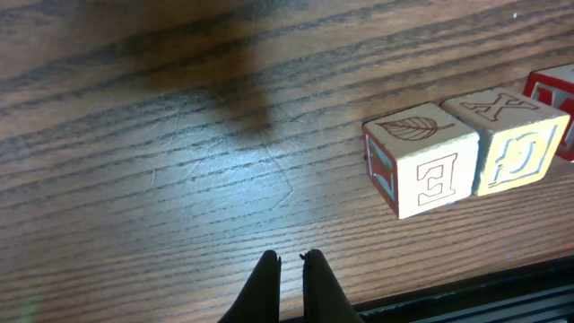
Prompt: Please tell me the depth of the surface at (379, 92) as seen from the camera. (in millimetres) Just the number.
Response: 116

Prompt: Quick one: depth of the surface at (50, 196) (millimetres)? Just the number.
Response: 113

Prompt: What distance separates the surface at (48, 271) from the camera (millimetres)? Just the number.
Response: 133

Prompt: Say the depth of the surface at (292, 253). (in millimetres) Just the number.
Response: 159

Prompt: How far into the scene is the surface at (110, 65), counting from the camera (millimetres)? Just the number.
Response: 92

